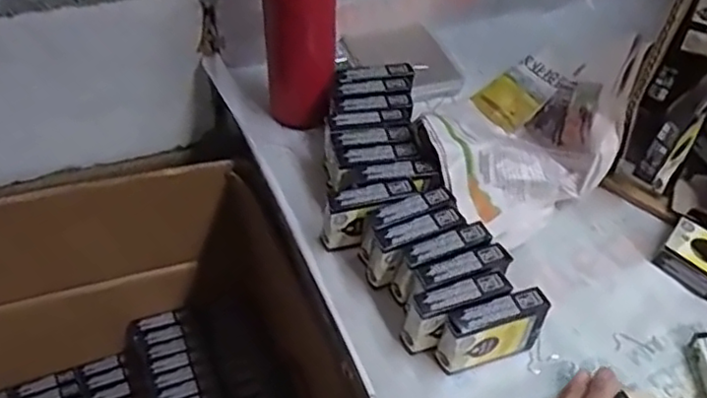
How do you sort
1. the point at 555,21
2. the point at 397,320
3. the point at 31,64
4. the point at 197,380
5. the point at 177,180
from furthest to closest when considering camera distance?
the point at 555,21, the point at 197,380, the point at 177,180, the point at 31,64, the point at 397,320

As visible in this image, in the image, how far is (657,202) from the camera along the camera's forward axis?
603 millimetres

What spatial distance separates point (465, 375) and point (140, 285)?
0.404 meters

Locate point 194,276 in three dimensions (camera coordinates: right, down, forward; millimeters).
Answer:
(-184, 90, 762)

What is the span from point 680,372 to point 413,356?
0.206 metres

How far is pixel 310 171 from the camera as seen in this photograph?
0.614 m

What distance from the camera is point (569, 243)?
22.54 inches

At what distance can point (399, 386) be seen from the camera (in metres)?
0.472

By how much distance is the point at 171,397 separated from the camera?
71.9 centimetres

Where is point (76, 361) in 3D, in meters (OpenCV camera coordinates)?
(-0.324, 0.190, 0.769)

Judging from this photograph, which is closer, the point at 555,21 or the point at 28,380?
the point at 28,380

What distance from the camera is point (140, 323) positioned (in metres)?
0.765

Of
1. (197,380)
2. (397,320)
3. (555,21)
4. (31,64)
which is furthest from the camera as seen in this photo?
(555,21)

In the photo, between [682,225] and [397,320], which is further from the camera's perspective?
[682,225]

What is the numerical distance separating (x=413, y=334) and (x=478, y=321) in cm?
5.1

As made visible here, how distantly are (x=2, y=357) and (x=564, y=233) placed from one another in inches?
23.60

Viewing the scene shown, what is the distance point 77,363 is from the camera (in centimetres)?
77.1

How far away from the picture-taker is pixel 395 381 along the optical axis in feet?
1.554

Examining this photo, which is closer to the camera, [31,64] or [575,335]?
[575,335]

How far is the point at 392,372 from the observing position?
0.480 meters

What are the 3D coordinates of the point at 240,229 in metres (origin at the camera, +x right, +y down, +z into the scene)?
(-0.121, 0.032, 0.705)

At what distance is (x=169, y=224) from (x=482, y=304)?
362 millimetres

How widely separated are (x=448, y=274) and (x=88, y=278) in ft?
1.351
